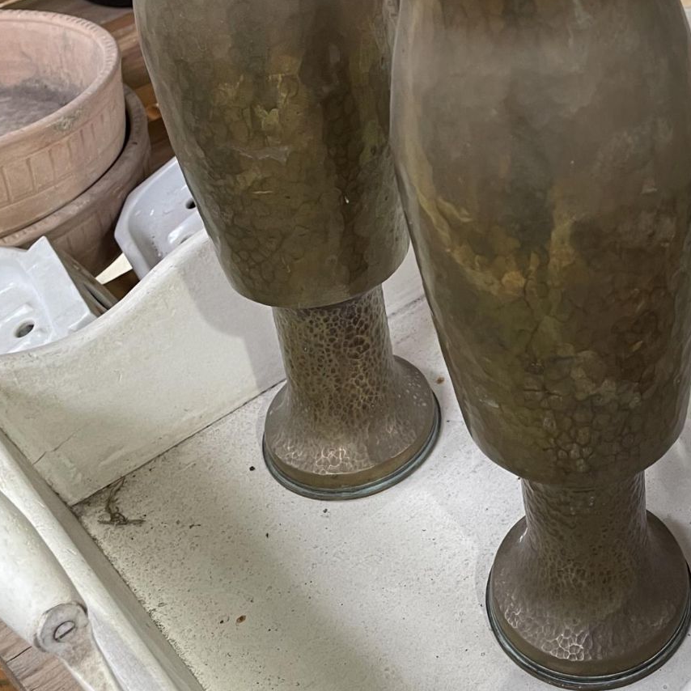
Q1. Straight-line distance, the brass trench art vase at pixel [546, 103] to the vase pedestal foot at pixel [345, 404], in inches?
A1. 9 inches

Q2. The vase pedestal foot at pixel [345, 404] — how wide is it in reality, in inches?
A2. 3 inches

Q3. How far from the camera would you say the vase pedestal foot at pixel [345, 404] is, in inches?
A3. 27 inches

